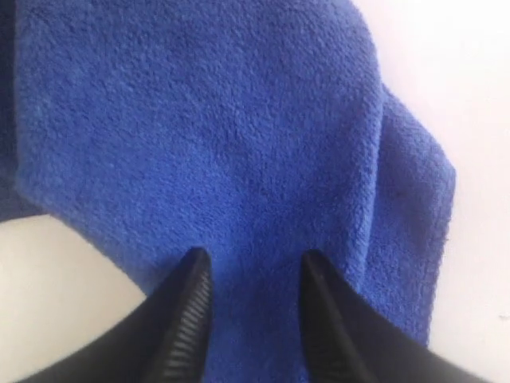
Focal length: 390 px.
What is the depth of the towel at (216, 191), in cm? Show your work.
Physical size ~ 14.3 cm
Edge pixels: (20, 191), (453, 191)
Size in pixels = 453 - 20 = 433 px
Depth = focal length * physical size / size in pixels = 390 * 14.3 / 433 = 12.9 cm
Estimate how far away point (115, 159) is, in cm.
12.8
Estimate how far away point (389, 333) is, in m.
0.075
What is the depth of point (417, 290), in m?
0.140
